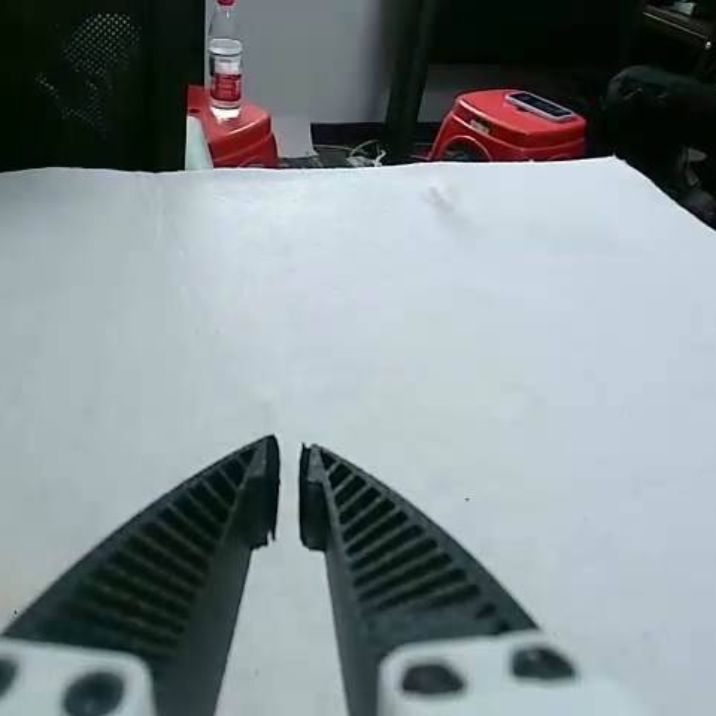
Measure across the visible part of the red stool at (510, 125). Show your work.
Real size: about 29.0 cm
Opposite edges: (442, 125), (585, 125)
Size in pixels = 585 - 442 = 143 px
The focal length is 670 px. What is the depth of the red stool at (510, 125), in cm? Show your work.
Distance from the camera = focal length * real size / size in pixels = 670 * 29.0 / 143 = 135.9 cm
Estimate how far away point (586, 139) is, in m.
1.469
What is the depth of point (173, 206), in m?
0.409
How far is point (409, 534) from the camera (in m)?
0.102
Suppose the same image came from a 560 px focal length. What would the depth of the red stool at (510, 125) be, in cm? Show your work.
Distance from the camera = focal length * real size / size in pixels = 560 * 29.0 / 143 = 113.6 cm
